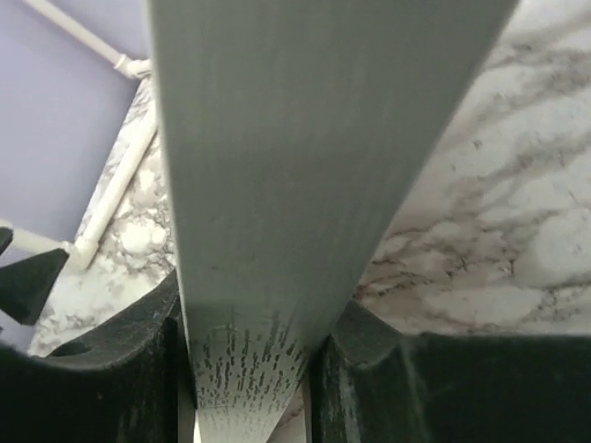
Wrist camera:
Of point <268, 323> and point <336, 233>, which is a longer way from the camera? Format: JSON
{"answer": "point <268, 323>"}
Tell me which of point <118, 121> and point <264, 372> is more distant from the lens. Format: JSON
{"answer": "point <118, 121>"}
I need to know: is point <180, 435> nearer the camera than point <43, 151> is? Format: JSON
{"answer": true}
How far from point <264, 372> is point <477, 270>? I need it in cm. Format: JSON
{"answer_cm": 24.9}
